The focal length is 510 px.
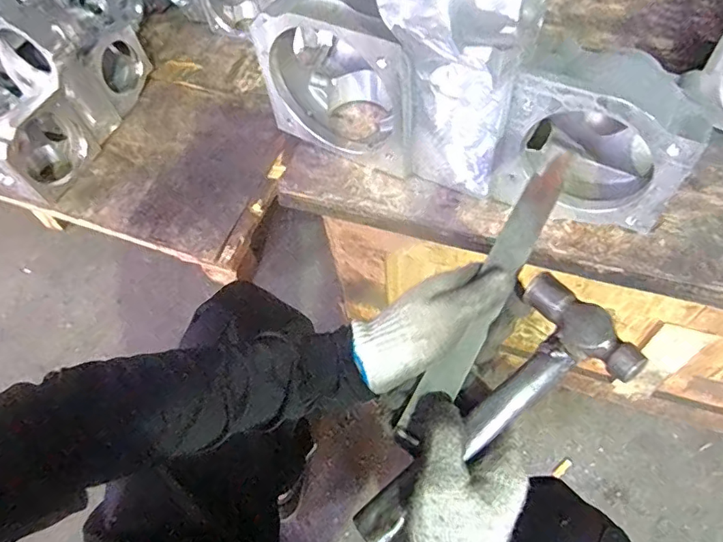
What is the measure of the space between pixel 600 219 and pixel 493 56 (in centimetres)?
21.2

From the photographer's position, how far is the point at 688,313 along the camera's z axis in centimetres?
70.2

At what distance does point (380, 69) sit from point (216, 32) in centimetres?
128.7

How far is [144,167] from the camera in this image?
1.324 metres

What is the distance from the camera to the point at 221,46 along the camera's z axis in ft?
5.112

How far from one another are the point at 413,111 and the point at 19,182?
3.640 feet

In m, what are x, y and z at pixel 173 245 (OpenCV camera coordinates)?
(-0.425, -0.059, 1.161)

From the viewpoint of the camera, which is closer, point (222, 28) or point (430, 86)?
point (430, 86)

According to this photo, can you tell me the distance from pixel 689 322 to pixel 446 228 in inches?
16.18

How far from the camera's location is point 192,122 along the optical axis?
4.587 ft

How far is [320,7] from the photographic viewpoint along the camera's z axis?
0.505 meters

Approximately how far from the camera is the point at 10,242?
55.11 inches

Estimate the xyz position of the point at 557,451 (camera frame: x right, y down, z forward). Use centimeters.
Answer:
(37.7, 34.8, 96.5)

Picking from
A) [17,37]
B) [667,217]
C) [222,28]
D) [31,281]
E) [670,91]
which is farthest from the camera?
[222,28]

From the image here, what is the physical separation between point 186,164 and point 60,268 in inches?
16.10

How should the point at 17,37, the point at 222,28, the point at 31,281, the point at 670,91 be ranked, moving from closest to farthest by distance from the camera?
the point at 670,91
the point at 17,37
the point at 31,281
the point at 222,28

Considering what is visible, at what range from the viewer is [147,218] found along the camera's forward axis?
1210 millimetres

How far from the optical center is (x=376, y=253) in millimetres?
853

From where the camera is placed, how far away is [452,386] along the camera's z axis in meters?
0.376

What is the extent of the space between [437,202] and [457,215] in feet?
0.096

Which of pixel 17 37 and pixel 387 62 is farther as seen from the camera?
pixel 17 37

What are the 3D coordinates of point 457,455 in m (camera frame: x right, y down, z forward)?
(0.062, 0.118, 0.323)

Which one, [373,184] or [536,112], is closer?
[536,112]
